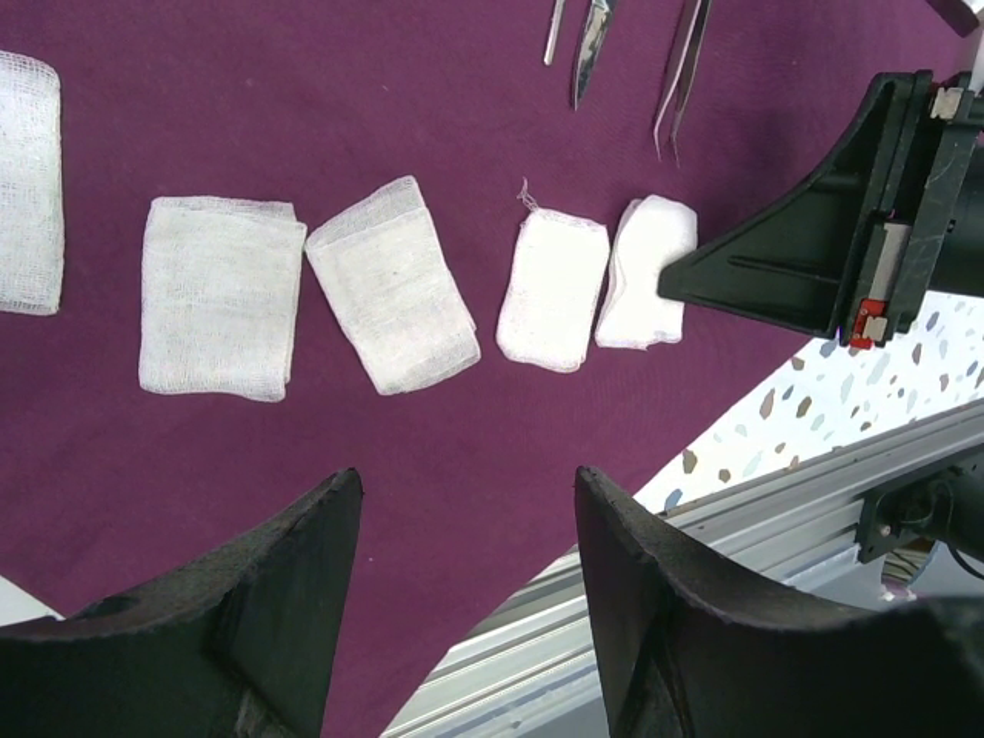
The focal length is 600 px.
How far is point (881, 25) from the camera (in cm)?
30.9
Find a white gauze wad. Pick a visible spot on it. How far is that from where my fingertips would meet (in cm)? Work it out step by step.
Where the fingertips would meet: at (468, 473), depth: about 14.8 cm
White gauze wad: at (33, 222), depth: about 17.0 cm
Forward = object depth - fingertip depth = 17.0 - 14.8 = 2.2 cm
Right of the fingertips: about -12.7 cm
Down from the fingertips: about -6.8 cm
Straight-line distance = sqrt(forward^2 + right^2 + down^2) = sqrt(2.2^2 + (-12.7)^2 + (-6.8)^2) = 14.6 cm
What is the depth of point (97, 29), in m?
0.164
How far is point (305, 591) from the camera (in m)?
0.101
